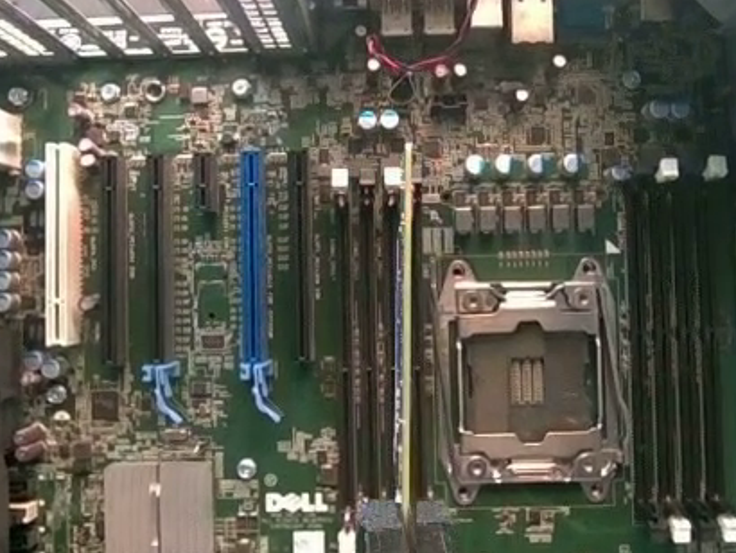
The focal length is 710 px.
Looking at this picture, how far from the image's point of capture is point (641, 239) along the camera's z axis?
0.30m

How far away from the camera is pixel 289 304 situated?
30.6 centimetres

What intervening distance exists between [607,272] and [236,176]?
0.545 ft

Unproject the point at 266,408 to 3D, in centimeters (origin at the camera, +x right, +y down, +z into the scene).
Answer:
(-4.1, 5.4, 29.2)

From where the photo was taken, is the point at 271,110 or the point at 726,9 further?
the point at 271,110

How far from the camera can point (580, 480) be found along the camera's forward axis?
0.30 meters

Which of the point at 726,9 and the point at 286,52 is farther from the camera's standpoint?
the point at 286,52

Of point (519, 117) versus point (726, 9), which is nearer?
point (726, 9)

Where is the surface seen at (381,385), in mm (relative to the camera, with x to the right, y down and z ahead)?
(6, 46, 303)

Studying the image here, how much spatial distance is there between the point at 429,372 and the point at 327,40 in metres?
0.15

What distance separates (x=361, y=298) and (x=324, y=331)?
0.02 meters

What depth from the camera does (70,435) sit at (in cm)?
30.9

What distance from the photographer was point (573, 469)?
29.8 cm

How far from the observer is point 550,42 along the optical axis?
0.28 meters

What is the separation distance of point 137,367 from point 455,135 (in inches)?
6.72

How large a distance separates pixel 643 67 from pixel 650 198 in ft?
0.19

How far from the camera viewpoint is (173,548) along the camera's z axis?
299mm

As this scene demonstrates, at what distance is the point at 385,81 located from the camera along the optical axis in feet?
1.00

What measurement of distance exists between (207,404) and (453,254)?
0.408 ft

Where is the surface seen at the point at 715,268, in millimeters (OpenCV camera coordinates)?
(149, -4, 301)

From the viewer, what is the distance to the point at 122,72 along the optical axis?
1.017ft
